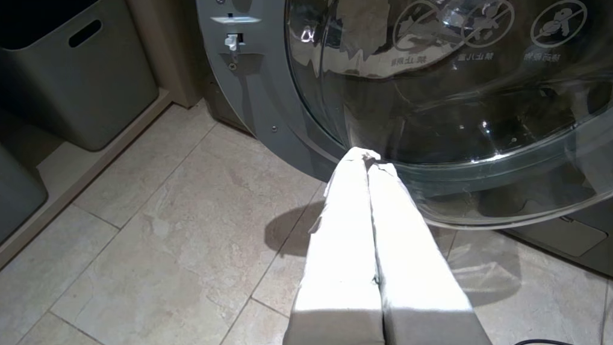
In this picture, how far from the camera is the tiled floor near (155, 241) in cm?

Somewhere near 82.7 centimeters.

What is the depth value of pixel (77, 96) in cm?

I'd say 80.2 centimeters.

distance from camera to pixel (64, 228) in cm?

Close to 84.3 centimeters.

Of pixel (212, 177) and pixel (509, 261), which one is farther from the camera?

Pixel (212, 177).

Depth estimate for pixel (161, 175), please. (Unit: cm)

It's 92.6 centimeters away.

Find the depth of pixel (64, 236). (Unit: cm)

Estimated at 83.2 centimeters.

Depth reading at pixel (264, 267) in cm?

About 79.3 centimeters from the camera.

